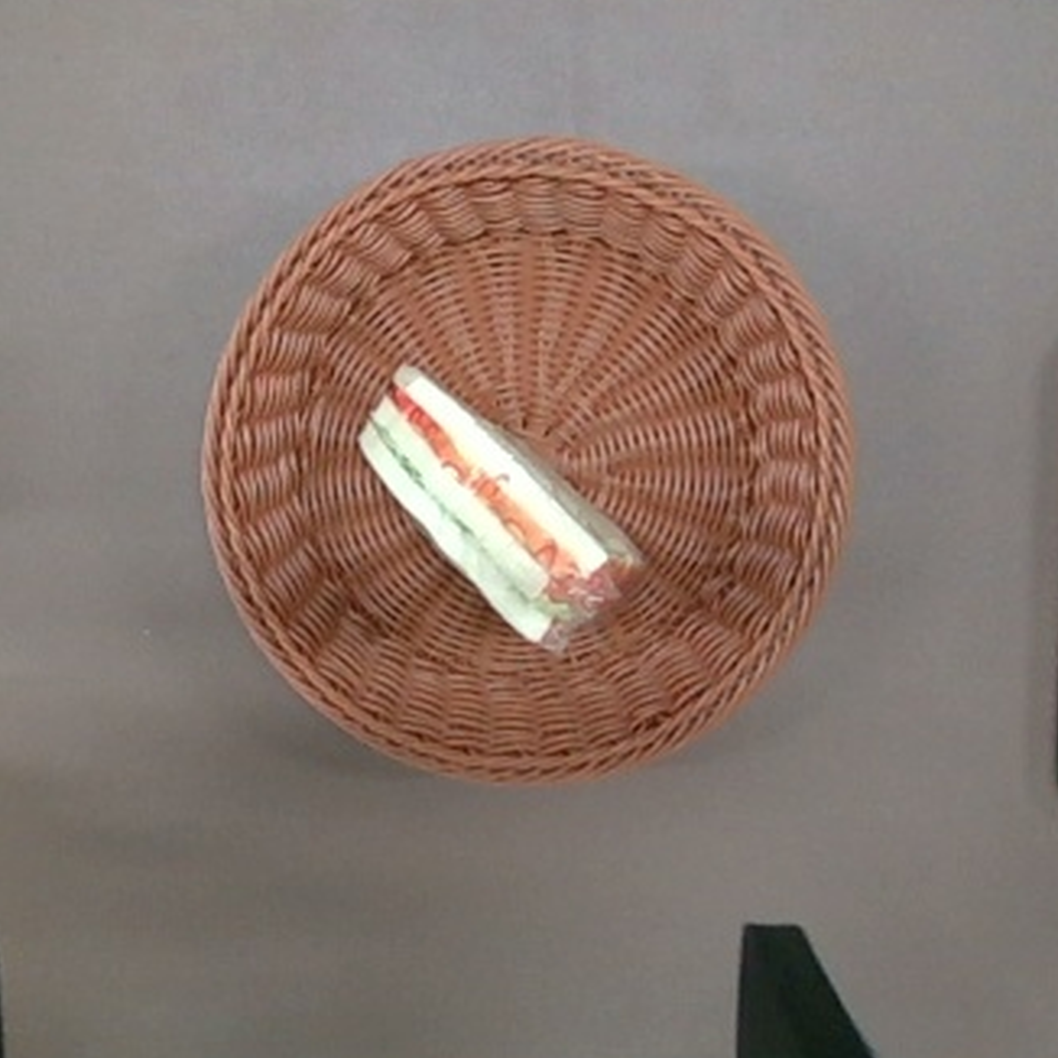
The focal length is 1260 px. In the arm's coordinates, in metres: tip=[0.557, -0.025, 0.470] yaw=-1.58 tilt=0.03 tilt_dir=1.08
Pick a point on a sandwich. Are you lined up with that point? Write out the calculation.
Sandwich: at (501, 507)
Spot straight below the gripper: (462, 532)
Error right in the image ≈ 0.016 m
Error up in the image ≈ 0.011 m
Image right, in the arm's axes = (cos(yaw), sin(yaw)) = (cos(-1.58), sin(-1.58)) = (-0.009, -1.000)
Image up, in the arm's axes = (-sin(yaw), cos(yaw)) = (1.000, -0.009)
Move = error right · image right + error up · image up = 0.016 · (-0.009, -1.000) + 0.011 · (1.000, -0.009) = (0.011, -0.016) m
Target = tip + move = (0.557, -0.025) + (0.011, -0.016) = (0.568, -0.041) m
Distance to move = √(0.011² + (-0.016)²) = 0.019 m
Lined up (within 0.02 m)? 0.019 < 0.02, so yes
